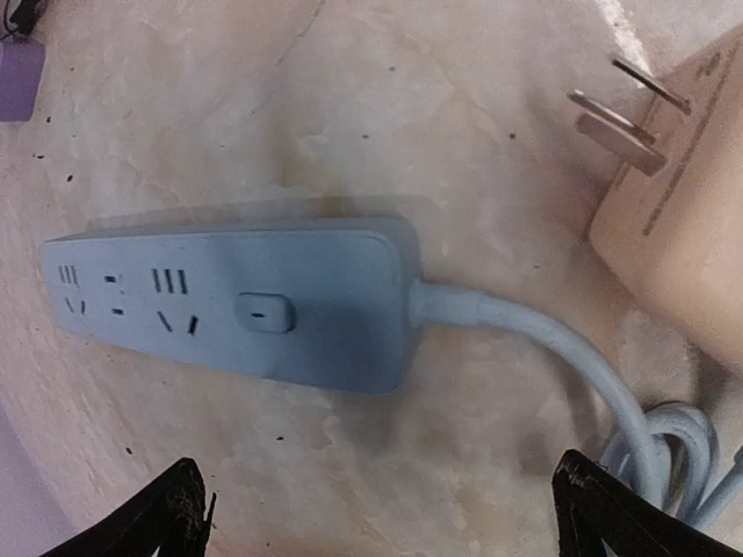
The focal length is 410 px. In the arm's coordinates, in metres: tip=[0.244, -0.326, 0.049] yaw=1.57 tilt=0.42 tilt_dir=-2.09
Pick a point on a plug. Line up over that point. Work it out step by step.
Plug: pixel (666, 226)
Where the gripper would land: (421, 403)
Error right in the picture ≈ 0.051 m
Error up in the picture ≈ 0.067 m
Picture right, in the arm's axes = (cos(yaw), sin(yaw)) = (cos(1.57), sin(1.57)) = (0.001, 1.000)
Picture up, in the arm's axes = (-sin(yaw), cos(yaw)) = (-1.000, 0.001)
Move = error right × picture right + error up × picture up = 0.051 × (0.001, 1.000) + 0.067 × (-1.000, 0.001) = (-0.067, 0.051) m
Target = tip + move = (0.244, -0.326) + (-0.067, 0.051) = (0.177, -0.275) m
Length of the move = √((-0.067)² + 0.051²) = 0.084 m
Lined up already (within 0.02 m)? 0.084 ≥ 0.02, so no
